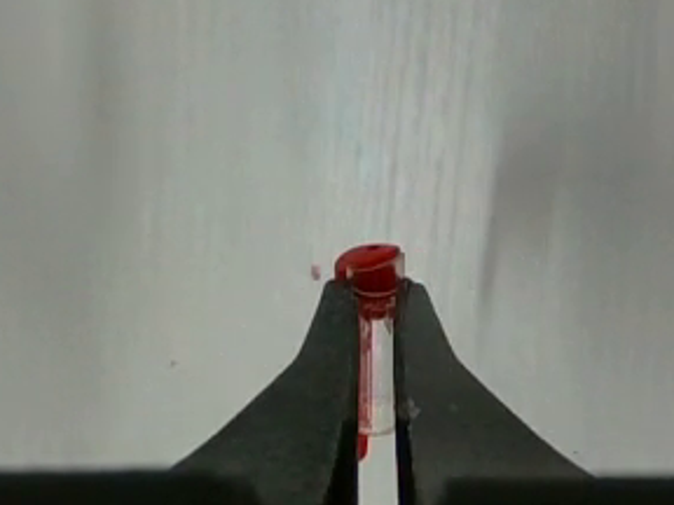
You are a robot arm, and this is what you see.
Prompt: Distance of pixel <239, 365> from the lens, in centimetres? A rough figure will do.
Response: 23 centimetres.

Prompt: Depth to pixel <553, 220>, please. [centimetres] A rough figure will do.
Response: Depth: 19 centimetres.

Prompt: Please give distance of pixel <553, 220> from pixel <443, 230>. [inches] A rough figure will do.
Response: Roughly 1 inch in a straight line.

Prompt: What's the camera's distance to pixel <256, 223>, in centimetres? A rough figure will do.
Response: 21 centimetres, roughly.

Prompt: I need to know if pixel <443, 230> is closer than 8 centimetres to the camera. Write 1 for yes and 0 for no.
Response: 0

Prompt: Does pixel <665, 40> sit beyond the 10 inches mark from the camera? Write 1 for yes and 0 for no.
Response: 0

